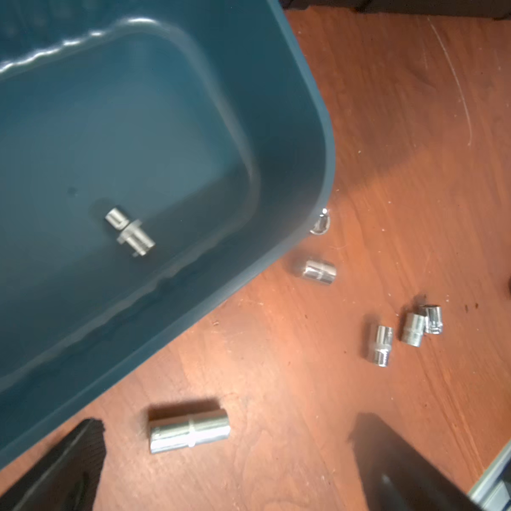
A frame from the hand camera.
Operator: Next: overall length of the long socket. [cm]
Robot: close to 4.8 cm
Operator: In three-dimensional space, how far apart are the teal storage box at (x=294, y=111) and the long socket at (x=188, y=431)? [cm]
Robot: Straight line: 18.1 cm.
